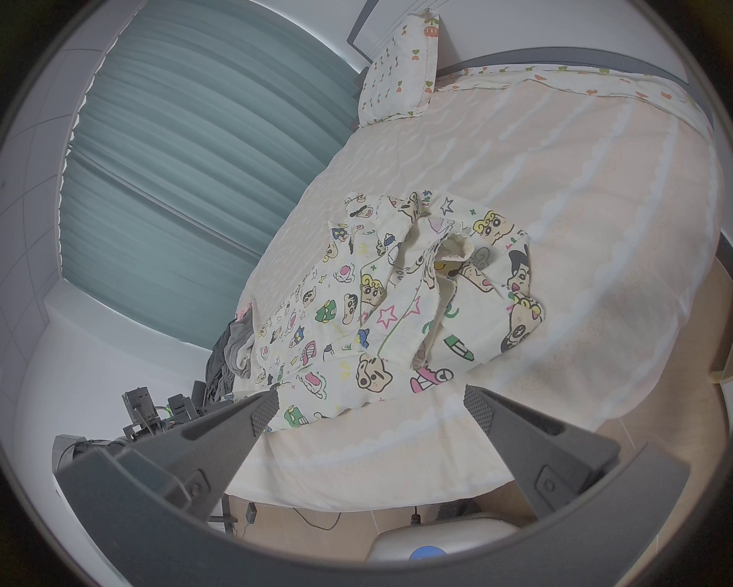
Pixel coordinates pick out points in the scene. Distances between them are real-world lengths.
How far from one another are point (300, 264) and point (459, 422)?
1.835 feet

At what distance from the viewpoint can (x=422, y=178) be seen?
308 millimetres

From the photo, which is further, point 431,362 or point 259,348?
point 259,348

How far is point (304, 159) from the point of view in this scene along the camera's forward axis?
130.0 cm

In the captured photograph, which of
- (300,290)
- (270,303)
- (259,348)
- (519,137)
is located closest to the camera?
(519,137)

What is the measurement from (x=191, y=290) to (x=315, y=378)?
2.191 m

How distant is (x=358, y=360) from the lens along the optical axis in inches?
8.49

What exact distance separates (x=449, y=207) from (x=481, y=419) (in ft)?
0.762

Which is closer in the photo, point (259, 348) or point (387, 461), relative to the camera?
point (387, 461)

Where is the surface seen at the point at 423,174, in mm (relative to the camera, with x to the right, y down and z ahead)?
(101, -209, 307)

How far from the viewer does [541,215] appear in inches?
5.70

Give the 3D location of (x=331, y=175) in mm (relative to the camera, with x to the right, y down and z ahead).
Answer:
(-162, -555, 837)

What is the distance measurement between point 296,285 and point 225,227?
1431mm

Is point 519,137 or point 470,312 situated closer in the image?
point 470,312

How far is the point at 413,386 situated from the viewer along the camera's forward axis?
0.171 metres

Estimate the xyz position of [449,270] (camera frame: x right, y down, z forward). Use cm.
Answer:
(7.0, -2.0, 16.0)

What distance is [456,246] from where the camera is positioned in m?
0.148

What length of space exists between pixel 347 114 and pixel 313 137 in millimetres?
314

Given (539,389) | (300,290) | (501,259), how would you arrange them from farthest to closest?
(300,290), (501,259), (539,389)

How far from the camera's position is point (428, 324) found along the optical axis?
157 millimetres

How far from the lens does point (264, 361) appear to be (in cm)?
48.4

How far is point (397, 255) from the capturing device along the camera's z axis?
0.845 feet

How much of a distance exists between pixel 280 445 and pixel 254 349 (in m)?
0.397
